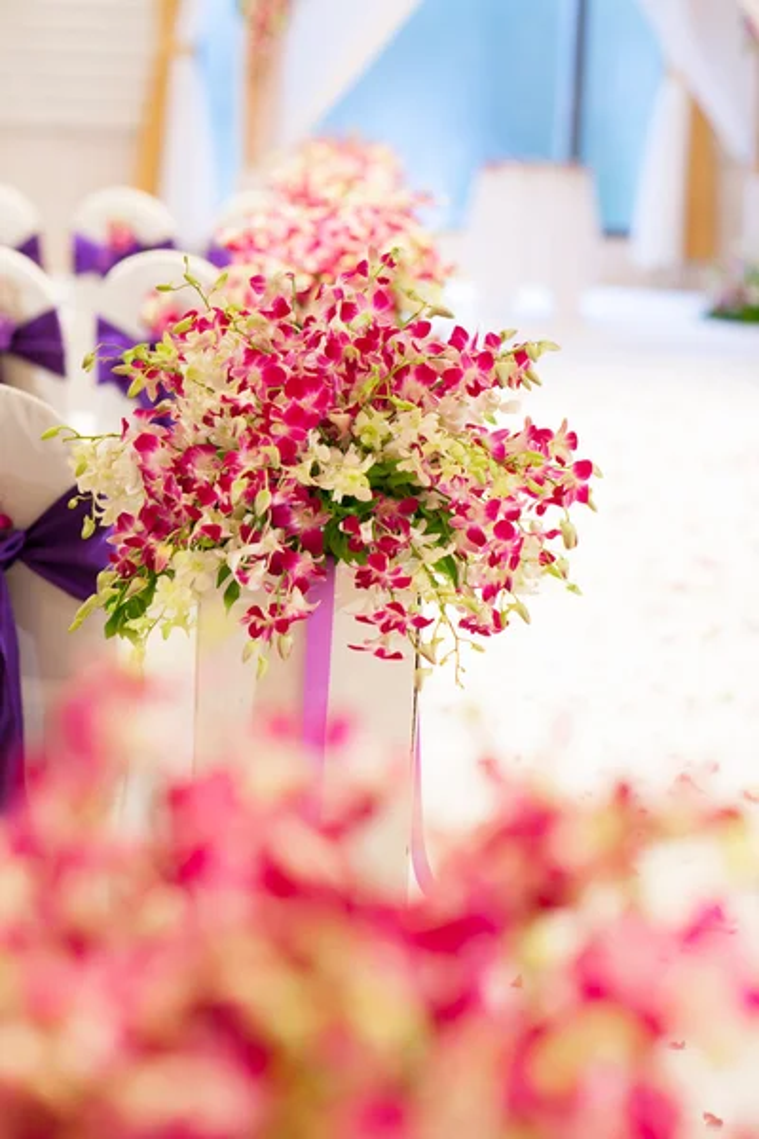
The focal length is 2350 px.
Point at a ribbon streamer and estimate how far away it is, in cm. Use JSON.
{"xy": [319, 669], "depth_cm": 282.9}
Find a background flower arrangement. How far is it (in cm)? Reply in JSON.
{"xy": [333, 471], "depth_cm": 268.6}
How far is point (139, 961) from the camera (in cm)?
179.0
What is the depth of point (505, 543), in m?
2.717
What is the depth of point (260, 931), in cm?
179.3
